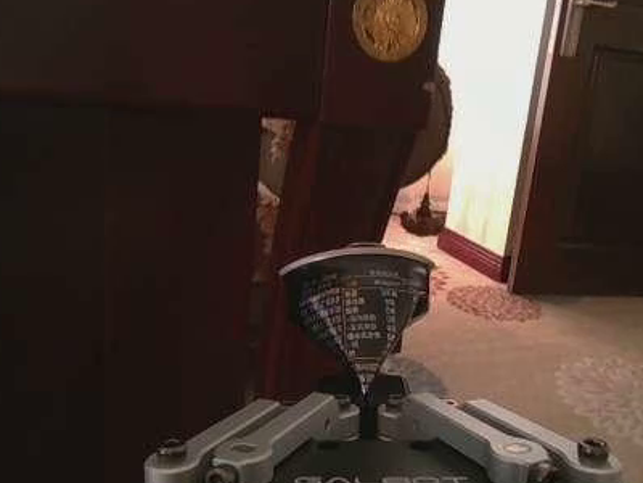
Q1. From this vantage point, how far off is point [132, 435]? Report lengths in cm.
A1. about 81.8 cm

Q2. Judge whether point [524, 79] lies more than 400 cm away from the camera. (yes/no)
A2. no

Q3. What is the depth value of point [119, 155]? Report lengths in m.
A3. about 0.709 m

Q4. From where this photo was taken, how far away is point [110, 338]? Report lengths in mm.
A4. about 773 mm

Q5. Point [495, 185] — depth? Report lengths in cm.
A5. about 214.9 cm

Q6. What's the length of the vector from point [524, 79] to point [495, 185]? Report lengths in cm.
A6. about 36.4 cm

